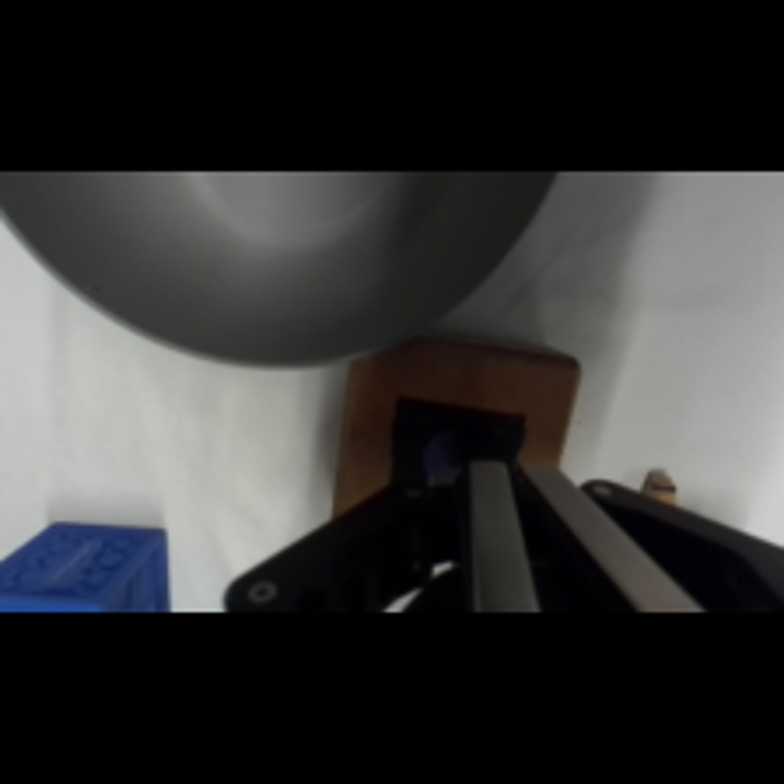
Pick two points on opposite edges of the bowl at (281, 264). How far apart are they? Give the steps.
Real span ≈ 13.4 cm
Opposite edges: (50, 267), (495, 267)
Span in the image = 495 - 50 = 445 px
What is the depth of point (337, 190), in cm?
17.8
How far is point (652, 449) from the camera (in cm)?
21.2
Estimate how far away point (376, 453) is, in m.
0.169
